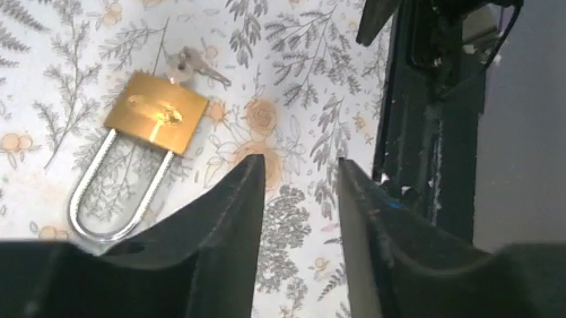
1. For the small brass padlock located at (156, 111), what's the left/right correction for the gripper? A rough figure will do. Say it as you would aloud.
Ten centimetres left.
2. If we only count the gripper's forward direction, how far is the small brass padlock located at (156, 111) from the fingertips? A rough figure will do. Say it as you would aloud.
Eleven centimetres.
